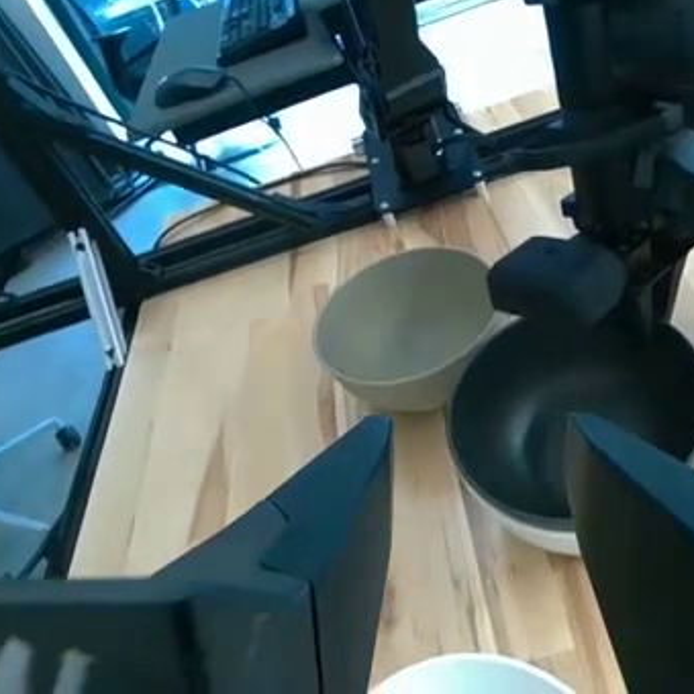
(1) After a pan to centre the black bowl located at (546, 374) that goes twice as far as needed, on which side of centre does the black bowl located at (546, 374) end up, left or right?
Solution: Left
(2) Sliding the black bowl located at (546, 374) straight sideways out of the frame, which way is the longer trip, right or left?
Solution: Left
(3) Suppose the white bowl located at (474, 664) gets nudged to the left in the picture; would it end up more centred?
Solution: Yes
